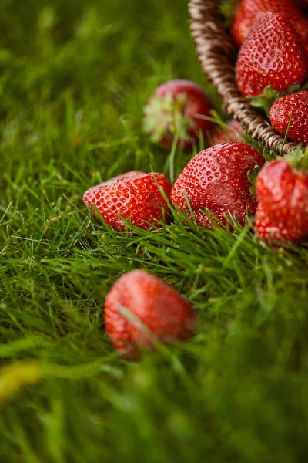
Input: depth of the green strawberry leaf @ [273, 96]
Answer in a sentence.
Output: Its depth is about 15.0 in.
Input: the strawberry calyx @ [168, 117] how wide
Tell me briefly.
Output: Close to 1.1 in.
Input: Let me know whether the red strawberry @ [218, 183] exceeds 0.74 in in width. Write 1 for yes and 0 for no.
Output: 1
Input: Of the strawberry calyx @ [168, 117] and the red strawberry @ [218, 183], which one is farther from the camera? Answer in a sentence.
Output: The strawberry calyx lies farther out.
